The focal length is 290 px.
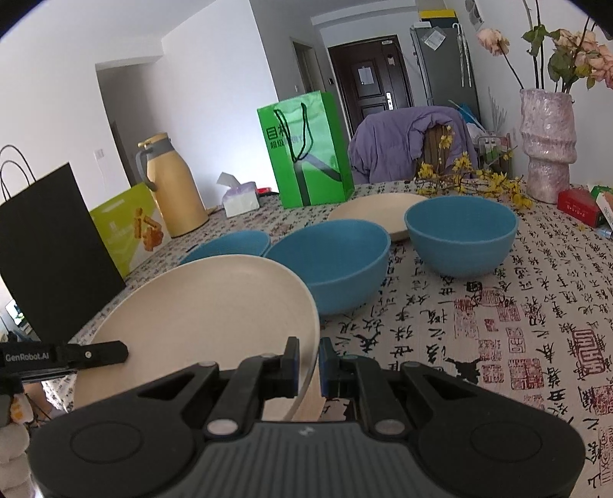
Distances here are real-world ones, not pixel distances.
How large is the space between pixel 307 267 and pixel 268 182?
3106 mm

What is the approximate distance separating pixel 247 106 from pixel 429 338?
10.666 ft

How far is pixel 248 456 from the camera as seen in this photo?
4.6cm

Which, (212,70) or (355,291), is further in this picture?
(212,70)

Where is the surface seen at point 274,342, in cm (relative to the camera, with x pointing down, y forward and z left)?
(4.4, 18.5, 2.2)

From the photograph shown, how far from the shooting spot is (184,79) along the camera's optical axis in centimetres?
268.8

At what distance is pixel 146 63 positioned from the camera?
8.683 feet

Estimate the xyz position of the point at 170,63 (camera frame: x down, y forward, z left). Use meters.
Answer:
(-2.756, 2.589, 1.775)

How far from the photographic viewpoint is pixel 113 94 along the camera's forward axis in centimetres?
304.1

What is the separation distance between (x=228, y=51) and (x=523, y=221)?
131.89 inches

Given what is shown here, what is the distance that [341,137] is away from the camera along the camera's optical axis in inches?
26.00

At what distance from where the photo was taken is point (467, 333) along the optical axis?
10.00 inches

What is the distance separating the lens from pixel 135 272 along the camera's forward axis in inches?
26.28

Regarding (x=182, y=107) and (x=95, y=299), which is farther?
(x=182, y=107)

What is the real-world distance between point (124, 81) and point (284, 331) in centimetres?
489.0

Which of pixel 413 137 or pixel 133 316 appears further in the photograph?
pixel 413 137

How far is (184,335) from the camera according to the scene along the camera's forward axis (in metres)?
0.21
